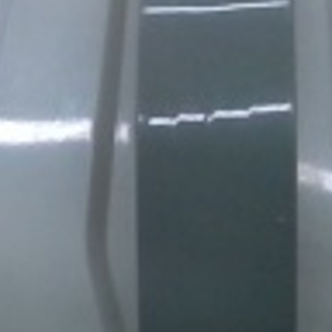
**Would you say the white plastic lid at pixel (237,129) sits under 70 mm away from the camera?**
no

**Is pixel (177,191) further away from the camera than pixel (94,25)?**
no

**Need depth of pixel (36,312) from the camera. [mm] Leave out the unit.**
152

**Depth to pixel (278,271), please. [mm] Leave out the unit.**
128

**How far away does pixel (257,77) sit from the point where this was shot (mm)? Leave out the unit.**
129

